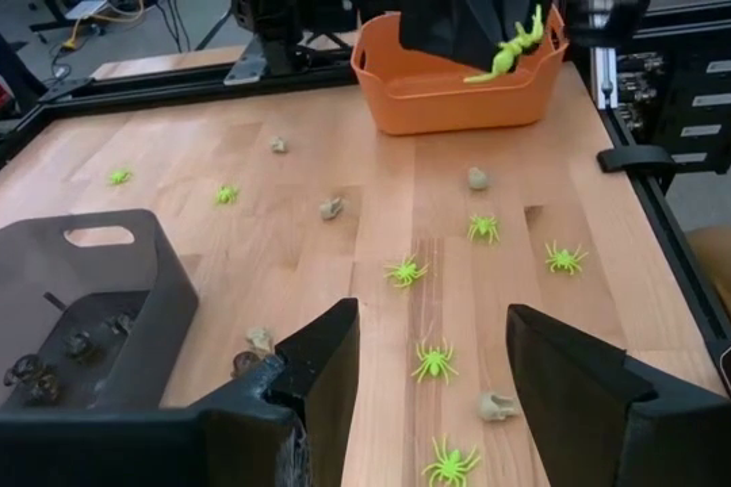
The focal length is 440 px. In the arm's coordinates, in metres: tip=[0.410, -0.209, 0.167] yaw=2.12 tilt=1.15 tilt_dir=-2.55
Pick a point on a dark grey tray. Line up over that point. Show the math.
Dark grey tray: pixel (67, 353)
Going straight down, the gripper lands: below the picture
Offset right in the picture ≈ -0.267 m
Offset up in the picture ≈ 0.112 m
Picture right, in the arm's axes = (cos(yaw), sin(yaw)) = (cos(2.12), sin(2.12)) = (-0.522, 0.853)
Picture up, in the arm's axes = (-sin(yaw), cos(yaw)) = (-0.853, -0.522)
Move = offset right * picture right + offset up * picture up = -0.267 * (-0.522, 0.853) + 0.112 * (-0.853, -0.522) = (0.044, -0.286) m
Target = tip + move = (0.410, -0.209) + (0.044, -0.286) = (0.454, -0.495) m
Distance to move = sqrt(0.044^2 + (-0.286)^2) = 0.289 m
Lined up already (within 0.02 m)? 0.289 >= 0.02, so no
